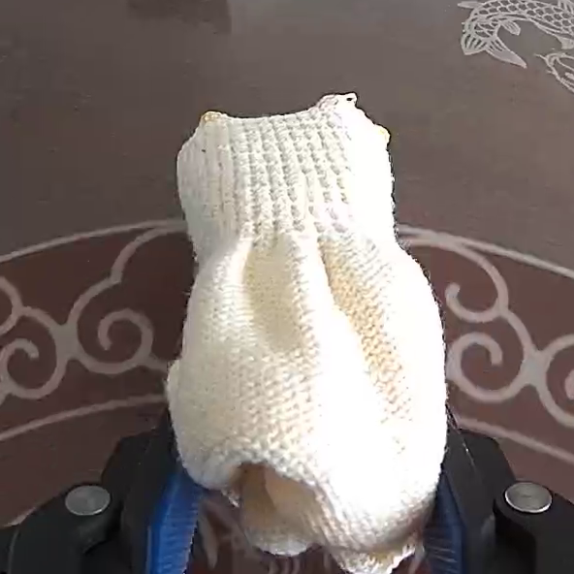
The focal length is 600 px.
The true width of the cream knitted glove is 1.7 inches.
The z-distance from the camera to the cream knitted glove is 3.4 inches.
